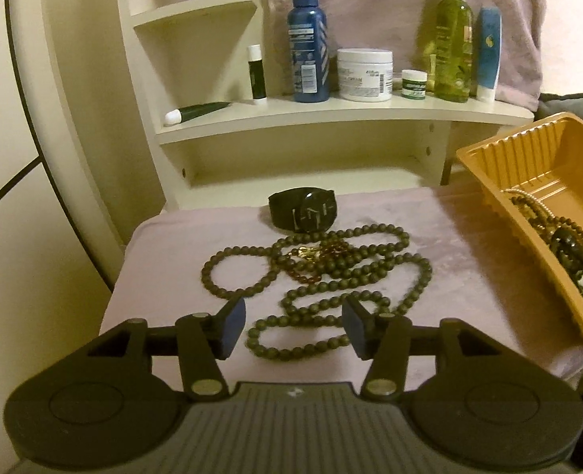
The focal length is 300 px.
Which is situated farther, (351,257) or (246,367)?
(351,257)

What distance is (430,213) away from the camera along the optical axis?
0.28 metres

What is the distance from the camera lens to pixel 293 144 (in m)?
0.38

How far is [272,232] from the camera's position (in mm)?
276

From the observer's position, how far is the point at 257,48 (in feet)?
0.87

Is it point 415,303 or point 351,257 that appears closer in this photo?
point 415,303

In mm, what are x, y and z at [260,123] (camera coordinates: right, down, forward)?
(-30, -109, 273)

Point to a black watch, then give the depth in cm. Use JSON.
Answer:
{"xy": [304, 215], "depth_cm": 25.7}

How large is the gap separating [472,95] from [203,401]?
438 millimetres

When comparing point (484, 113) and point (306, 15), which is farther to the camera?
point (484, 113)

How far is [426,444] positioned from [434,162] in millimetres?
359

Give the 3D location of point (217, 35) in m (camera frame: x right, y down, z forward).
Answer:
(-0.087, -0.234, 0.283)

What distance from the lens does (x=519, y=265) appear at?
0.697 feet

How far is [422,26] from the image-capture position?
270 millimetres

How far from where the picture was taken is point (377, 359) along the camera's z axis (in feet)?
0.24

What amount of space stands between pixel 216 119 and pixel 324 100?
11.5cm

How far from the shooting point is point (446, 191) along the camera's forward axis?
0.31 m

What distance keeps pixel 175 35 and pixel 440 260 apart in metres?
0.37
